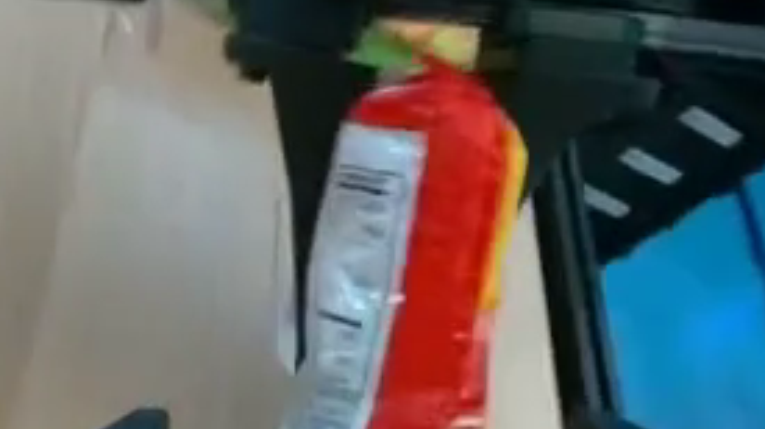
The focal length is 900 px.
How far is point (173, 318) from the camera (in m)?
0.257
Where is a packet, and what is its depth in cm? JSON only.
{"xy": [399, 363], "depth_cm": 14.3}
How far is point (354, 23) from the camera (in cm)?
17.3
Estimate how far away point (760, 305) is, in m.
2.243
